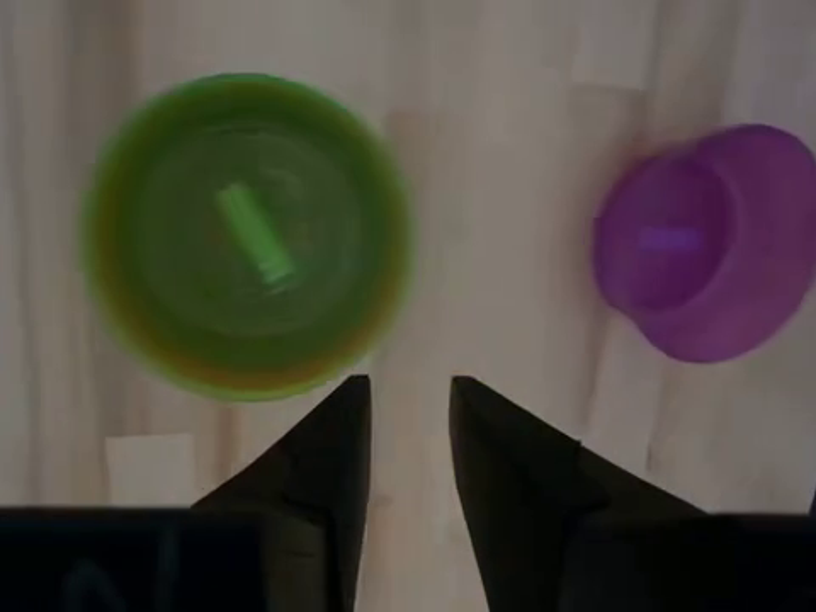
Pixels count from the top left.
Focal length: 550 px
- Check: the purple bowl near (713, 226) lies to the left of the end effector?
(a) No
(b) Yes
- a
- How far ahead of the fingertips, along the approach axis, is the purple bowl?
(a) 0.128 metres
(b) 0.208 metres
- b
